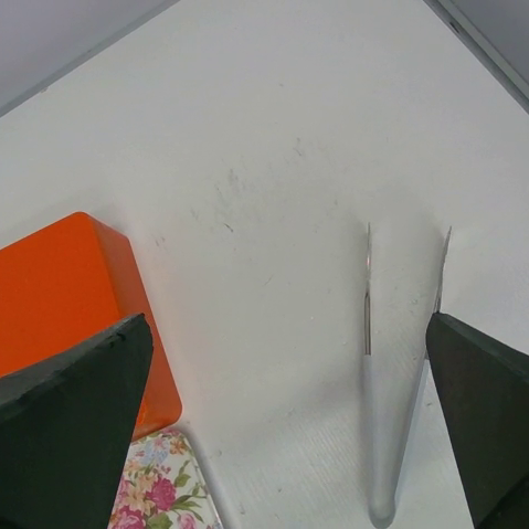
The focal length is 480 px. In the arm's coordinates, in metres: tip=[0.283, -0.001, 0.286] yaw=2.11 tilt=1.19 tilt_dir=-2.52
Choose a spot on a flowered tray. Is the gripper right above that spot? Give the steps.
Flowered tray: pixel (161, 497)
Spot straight below the gripper: (358, 383)
Offset right in the picture ≈ -0.172 m
Offset up in the picture ≈ -0.094 m
Picture right, in the arm's axes = (cos(yaw), sin(yaw)) = (cos(2.11), sin(2.11)) = (-0.513, 0.858)
Picture up, in the arm's axes = (-sin(yaw), cos(yaw)) = (-0.858, -0.513)
Move = offset right · picture right + offset up · picture up = -0.172 · (-0.513, 0.858) + (-0.094) · (-0.858, -0.513) = (0.169, -0.099) m
New position = tip + move = (0.283, -0.001) + (0.169, -0.099) = (0.452, -0.100) m
Length of the move = √(0.169² + (-0.099)²) = 0.196 m
Lined up (within 0.02 m)? 0.196 ≥ 0.02, so no
